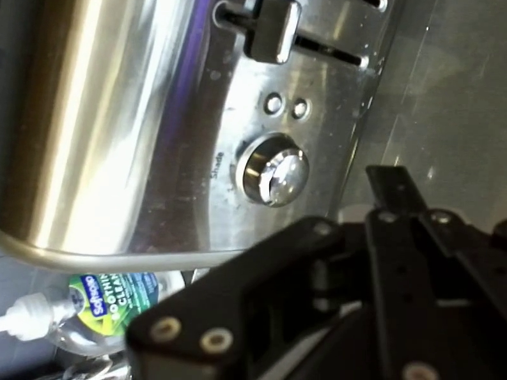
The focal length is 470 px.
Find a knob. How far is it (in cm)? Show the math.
Position in the image: (274, 167)
Edges: (247, 196), (297, 146)
Size in pixels = √((297 - 247)² + (196 - 146)²) = 71 px
Actual size ≈ 3.6 cm
Distance = focal length · actual size / size in pixels = 470 · 3.6 / 71 = 23.8 cm
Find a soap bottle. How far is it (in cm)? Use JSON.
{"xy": [78, 313], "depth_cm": 35.7}
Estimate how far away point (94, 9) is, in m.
0.176
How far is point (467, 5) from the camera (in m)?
0.286
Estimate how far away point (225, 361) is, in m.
0.087
